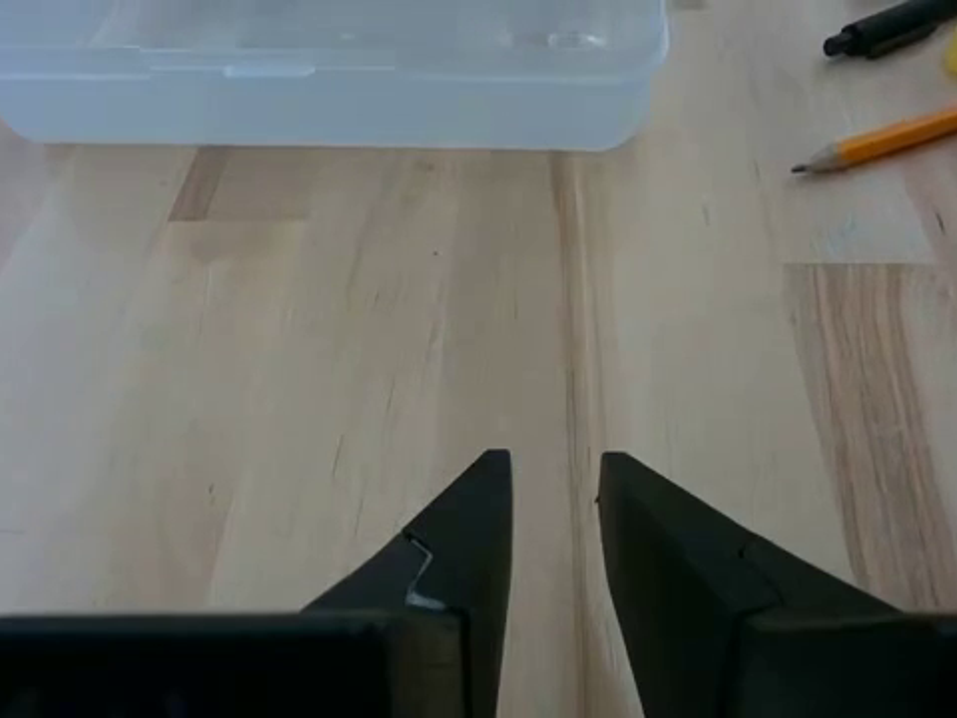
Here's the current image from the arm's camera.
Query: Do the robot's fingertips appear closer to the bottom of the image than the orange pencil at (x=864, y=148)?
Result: yes
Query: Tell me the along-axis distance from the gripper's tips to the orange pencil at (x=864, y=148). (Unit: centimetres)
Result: 10.9 cm
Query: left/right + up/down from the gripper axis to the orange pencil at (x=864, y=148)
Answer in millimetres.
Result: right by 101 mm, up by 51 mm
